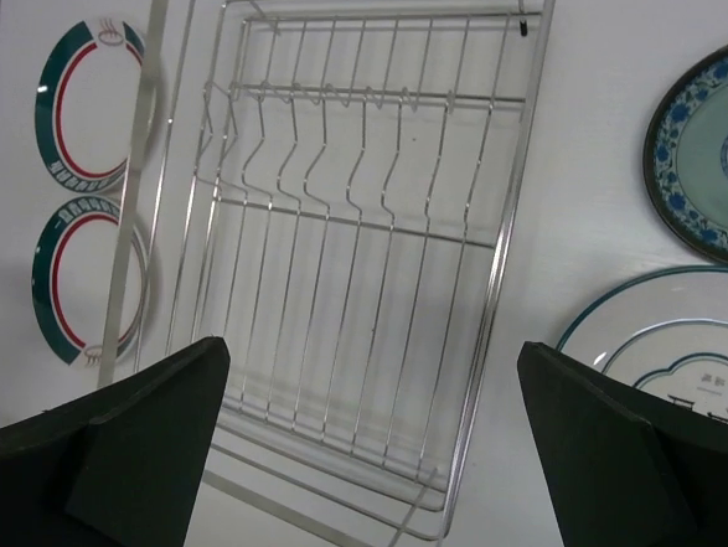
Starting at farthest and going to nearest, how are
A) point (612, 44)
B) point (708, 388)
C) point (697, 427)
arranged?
point (612, 44), point (708, 388), point (697, 427)

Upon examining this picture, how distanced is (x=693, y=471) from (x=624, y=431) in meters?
0.02

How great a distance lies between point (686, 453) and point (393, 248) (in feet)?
1.16

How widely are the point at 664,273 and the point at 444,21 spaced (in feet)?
0.86

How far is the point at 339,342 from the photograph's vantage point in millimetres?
437

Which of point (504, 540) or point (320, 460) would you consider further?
point (320, 460)

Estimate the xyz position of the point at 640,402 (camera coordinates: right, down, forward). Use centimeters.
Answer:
(5.4, 2.5, 9.3)

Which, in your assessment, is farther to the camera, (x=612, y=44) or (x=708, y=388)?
(x=612, y=44)

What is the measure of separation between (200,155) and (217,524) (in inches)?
14.83

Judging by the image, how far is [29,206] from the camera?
2.090 ft

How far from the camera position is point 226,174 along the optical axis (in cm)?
49.9

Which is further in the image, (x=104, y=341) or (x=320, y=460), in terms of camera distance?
(x=320, y=460)

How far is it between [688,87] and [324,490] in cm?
42.8

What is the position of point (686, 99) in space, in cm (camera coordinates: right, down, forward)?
(21.6, -11.6, 31.9)

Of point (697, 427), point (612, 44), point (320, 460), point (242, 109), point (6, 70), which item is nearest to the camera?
point (697, 427)

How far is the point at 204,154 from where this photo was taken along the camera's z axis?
51.2 centimetres

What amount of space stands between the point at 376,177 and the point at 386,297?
0.10 meters

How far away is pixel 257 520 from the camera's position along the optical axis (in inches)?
18.58

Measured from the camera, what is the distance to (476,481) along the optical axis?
1.250 feet

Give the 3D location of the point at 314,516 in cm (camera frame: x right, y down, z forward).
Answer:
(-4.6, 22.4, 44.5)

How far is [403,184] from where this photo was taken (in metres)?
0.41

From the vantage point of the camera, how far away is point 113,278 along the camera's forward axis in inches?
16.17

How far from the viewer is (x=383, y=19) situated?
42.2cm
